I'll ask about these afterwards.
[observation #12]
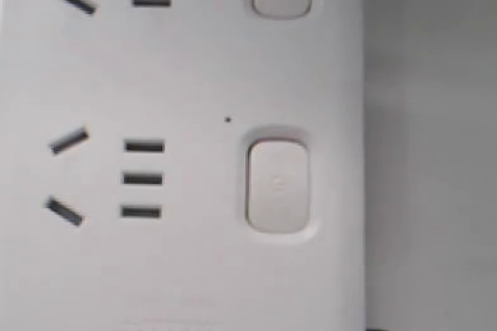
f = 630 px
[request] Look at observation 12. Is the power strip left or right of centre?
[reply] left
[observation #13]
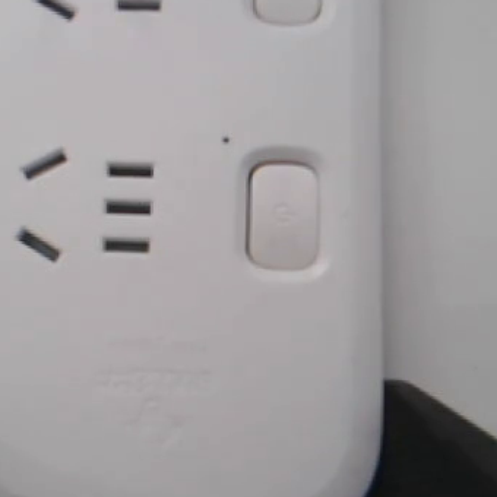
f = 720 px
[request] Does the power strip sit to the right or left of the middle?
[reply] left
